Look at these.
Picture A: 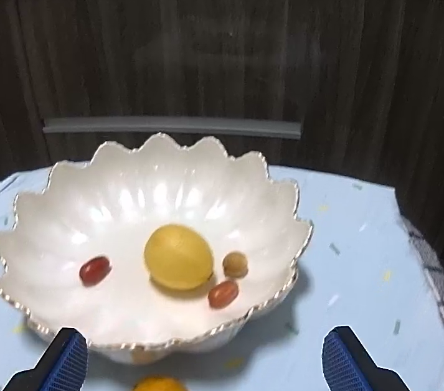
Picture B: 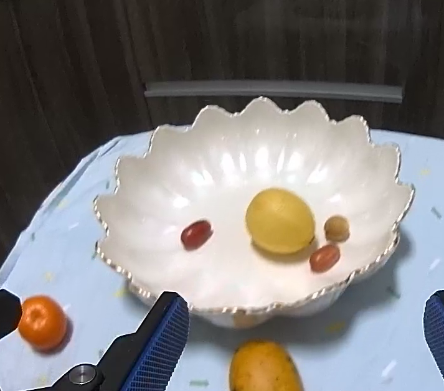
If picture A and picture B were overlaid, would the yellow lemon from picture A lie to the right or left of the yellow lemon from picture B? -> left
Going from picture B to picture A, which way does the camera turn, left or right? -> right
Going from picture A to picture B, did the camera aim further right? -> no
